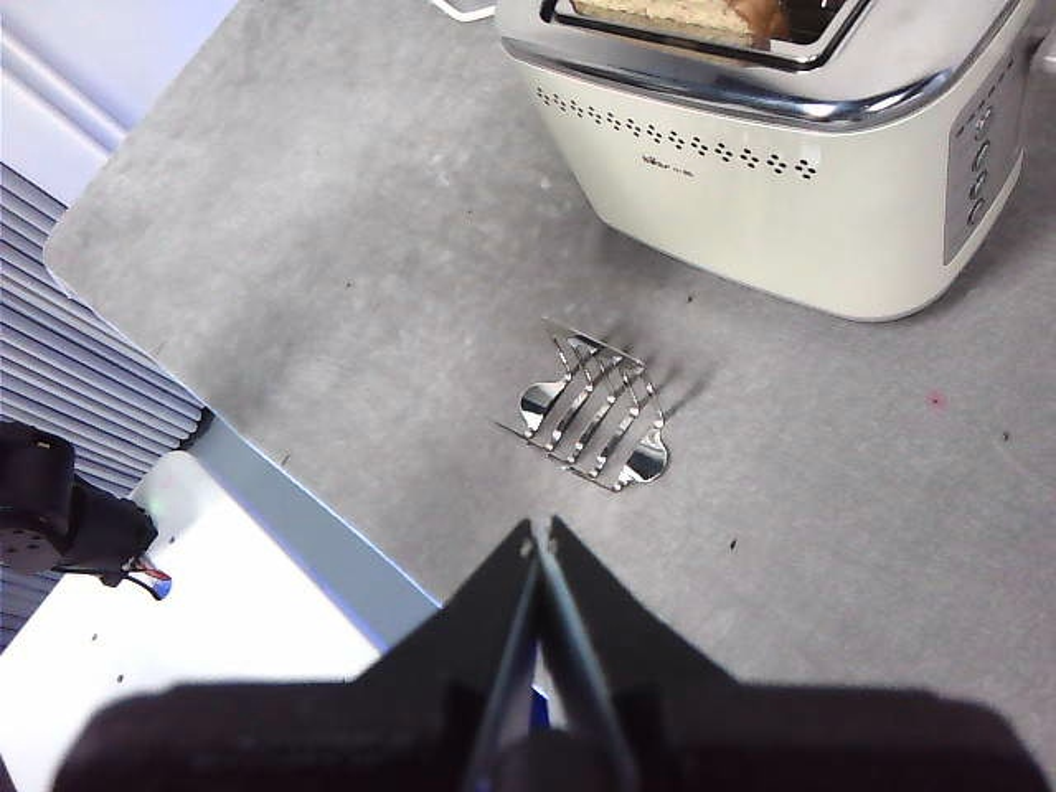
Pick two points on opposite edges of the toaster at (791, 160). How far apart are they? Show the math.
Real size ≈ 24.4 cm
Endpoints: (565, 160), (1022, 160)
Apparent size = 1022 − 565 = 457 px
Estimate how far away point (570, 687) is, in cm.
9.8
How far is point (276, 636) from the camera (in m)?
0.533
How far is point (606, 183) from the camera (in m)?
0.453
